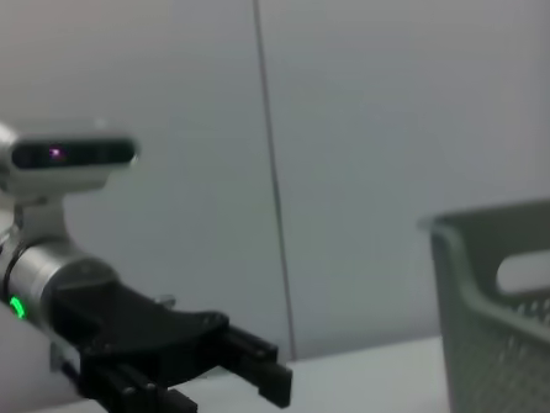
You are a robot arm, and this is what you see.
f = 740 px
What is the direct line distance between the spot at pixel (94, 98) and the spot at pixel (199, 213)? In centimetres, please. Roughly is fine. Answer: 16 cm.
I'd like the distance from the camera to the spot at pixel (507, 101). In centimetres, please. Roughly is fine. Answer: 87 cm.
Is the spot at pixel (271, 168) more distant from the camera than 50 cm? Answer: Yes.
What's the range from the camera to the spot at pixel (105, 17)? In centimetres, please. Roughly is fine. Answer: 75 cm.
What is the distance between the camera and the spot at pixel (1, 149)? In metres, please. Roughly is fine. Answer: 0.46 m.
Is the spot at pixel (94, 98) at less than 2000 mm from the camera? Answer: Yes.
